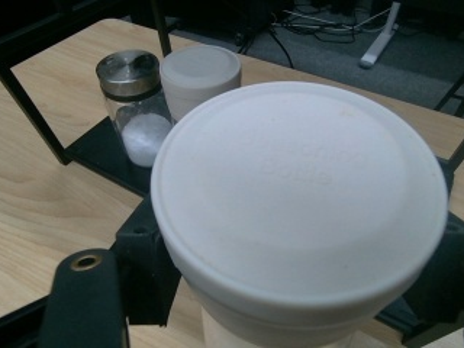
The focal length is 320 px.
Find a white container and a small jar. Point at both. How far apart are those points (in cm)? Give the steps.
White container: at (200, 68), depth: about 20.6 cm
Small jar: at (128, 68), depth: about 25.5 cm
Gap in the image plane: about 6.9 cm
Depth gap = 25.5 - 20.6 = 4.9 cm
Distance = sqrt(gap in the image plane^2 + depth gap^2) = sqrt(6.9^2 + 4.9^2) = 8.5 cm
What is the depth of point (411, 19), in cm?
195.3
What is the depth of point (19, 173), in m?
0.325
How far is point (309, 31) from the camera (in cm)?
195.4
